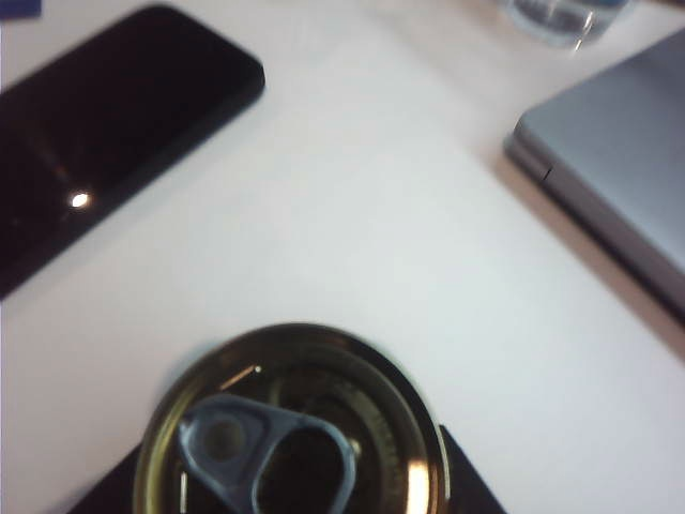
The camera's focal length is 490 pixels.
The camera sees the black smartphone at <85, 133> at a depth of 201 millimetres.
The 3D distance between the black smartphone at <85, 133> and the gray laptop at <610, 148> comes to 212 millimetres.
